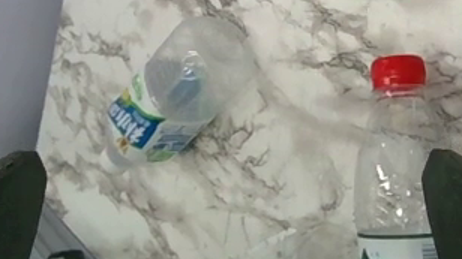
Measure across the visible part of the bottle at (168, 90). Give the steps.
Real size ≈ 7.1 cm
Endpoints: (144, 66), (205, 126)
Size in pixels = √((205 - 144)² + (126 - 66)²) = 86 px
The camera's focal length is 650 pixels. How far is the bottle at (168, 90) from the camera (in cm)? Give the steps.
Distance = focal length · real size / size in pixels = 650 · 7.1 / 86 = 53.7 cm
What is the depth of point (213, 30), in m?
0.519
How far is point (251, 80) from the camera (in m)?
0.535
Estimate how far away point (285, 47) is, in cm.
50.8
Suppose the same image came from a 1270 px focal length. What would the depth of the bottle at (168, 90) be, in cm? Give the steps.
Distance = focal length · real size / size in pixels = 1270 · 7.1 / 86 = 104.8 cm
